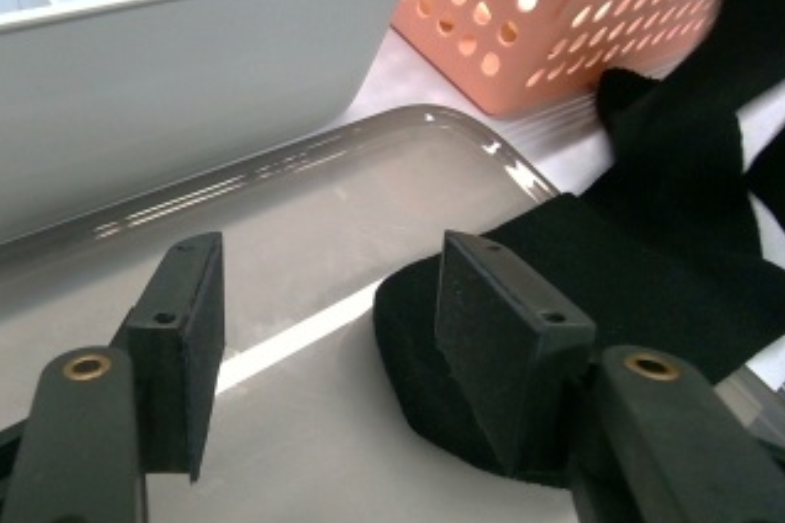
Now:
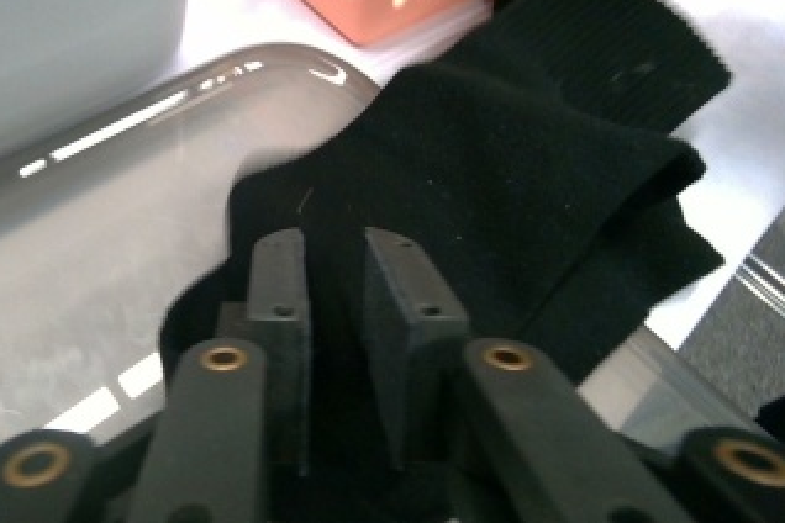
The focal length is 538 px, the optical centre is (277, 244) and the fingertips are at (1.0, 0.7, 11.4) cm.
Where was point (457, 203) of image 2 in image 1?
[565, 231]
